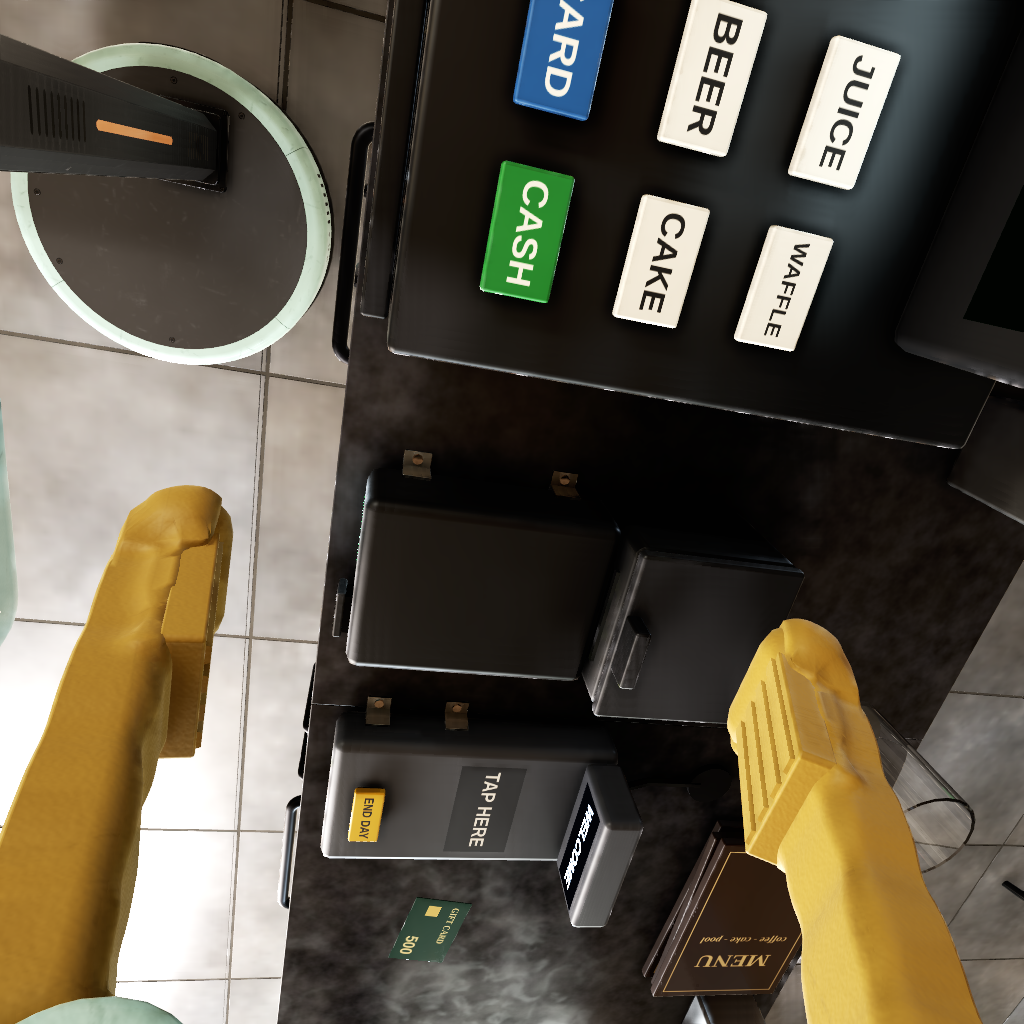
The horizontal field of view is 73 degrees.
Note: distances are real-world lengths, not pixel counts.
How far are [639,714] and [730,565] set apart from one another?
117 millimetres

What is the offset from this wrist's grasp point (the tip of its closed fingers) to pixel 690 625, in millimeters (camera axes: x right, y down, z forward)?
(113, 49, 287)

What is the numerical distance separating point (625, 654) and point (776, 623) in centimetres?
10.4

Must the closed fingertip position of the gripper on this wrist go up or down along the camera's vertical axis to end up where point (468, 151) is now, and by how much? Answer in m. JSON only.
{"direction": "up", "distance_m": 0.164}

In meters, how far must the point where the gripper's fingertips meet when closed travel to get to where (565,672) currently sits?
0.341

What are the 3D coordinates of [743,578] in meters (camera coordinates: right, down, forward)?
(0.140, 0.040, 0.412)

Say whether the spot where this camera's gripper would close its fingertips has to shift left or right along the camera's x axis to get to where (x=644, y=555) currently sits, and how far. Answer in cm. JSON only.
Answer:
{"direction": "right", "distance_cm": 8.0}

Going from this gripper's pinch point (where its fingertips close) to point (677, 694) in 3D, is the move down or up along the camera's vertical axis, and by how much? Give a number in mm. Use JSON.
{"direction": "down", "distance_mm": 98}

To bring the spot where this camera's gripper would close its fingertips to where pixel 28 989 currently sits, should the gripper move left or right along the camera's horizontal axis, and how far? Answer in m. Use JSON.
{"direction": "left", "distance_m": 0.034}

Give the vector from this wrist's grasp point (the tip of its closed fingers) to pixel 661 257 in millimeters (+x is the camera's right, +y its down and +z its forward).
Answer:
(66, -129, 157)

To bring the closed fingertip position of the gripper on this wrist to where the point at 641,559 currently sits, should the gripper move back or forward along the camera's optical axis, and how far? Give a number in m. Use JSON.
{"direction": "forward", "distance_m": 0.265}

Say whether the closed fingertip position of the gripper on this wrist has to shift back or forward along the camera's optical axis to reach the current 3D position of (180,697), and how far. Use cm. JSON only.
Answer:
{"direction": "back", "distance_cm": 4.1}

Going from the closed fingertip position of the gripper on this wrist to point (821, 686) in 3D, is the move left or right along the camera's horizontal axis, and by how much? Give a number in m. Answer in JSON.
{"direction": "right", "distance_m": 0.057}

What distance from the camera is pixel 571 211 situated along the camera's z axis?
11.34 inches

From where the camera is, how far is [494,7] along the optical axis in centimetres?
25.4

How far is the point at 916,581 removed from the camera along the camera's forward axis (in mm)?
553

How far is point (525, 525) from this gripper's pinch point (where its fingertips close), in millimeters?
278

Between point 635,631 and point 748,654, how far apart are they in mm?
94

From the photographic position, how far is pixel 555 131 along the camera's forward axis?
275 mm

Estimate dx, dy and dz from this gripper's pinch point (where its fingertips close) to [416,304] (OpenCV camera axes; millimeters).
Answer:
(-39, -110, 160)
